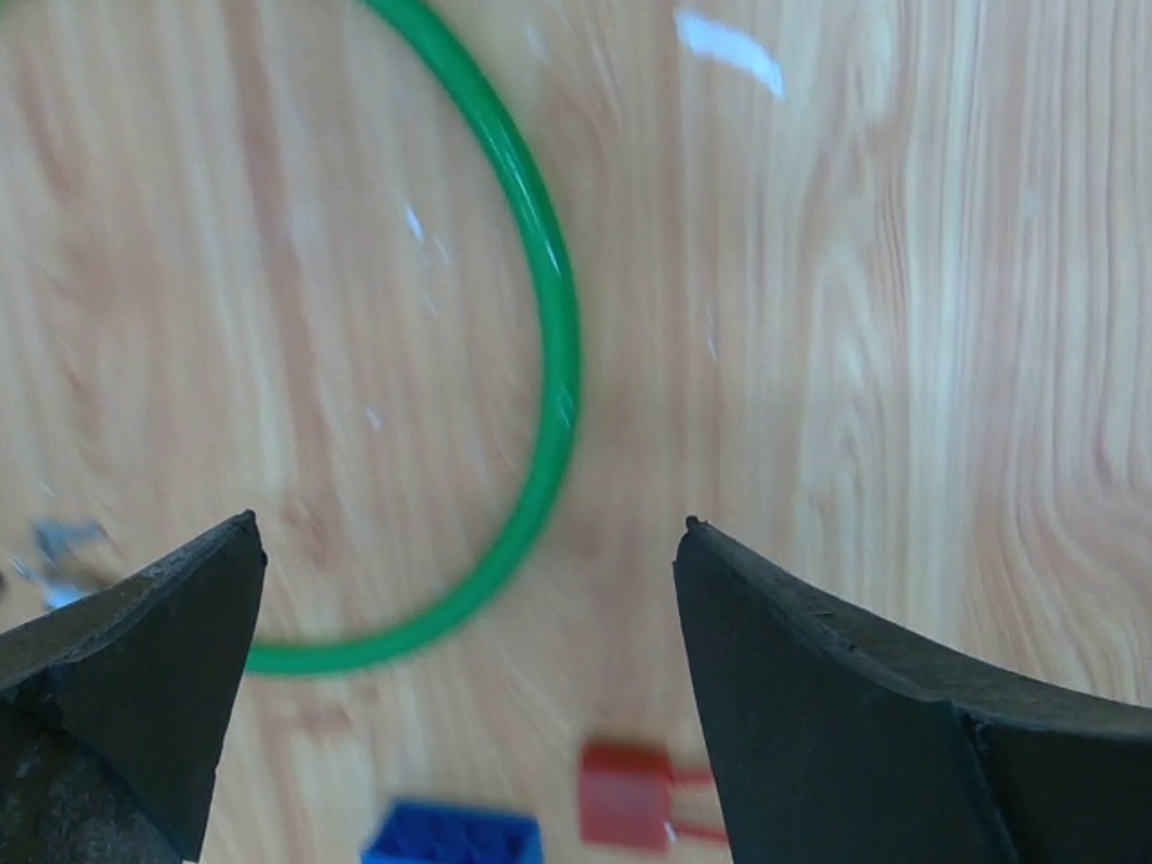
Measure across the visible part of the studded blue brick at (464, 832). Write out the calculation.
Real size: about 6.5 cm
Opposite edges: (378, 832), (539, 832)
Size in the image = 539 - 378 = 161 px
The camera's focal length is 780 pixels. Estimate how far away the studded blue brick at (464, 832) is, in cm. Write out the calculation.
Depth = focal length * real size / size in the image = 780 * 6.5 / 161 = 31.5 cm
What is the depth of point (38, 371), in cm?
33.4
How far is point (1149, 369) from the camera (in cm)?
19.8
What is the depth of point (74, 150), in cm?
29.7
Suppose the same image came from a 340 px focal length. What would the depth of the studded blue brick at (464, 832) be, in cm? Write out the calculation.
Depth = focal length * real size / size in the image = 340 * 6.5 / 161 = 13.7 cm
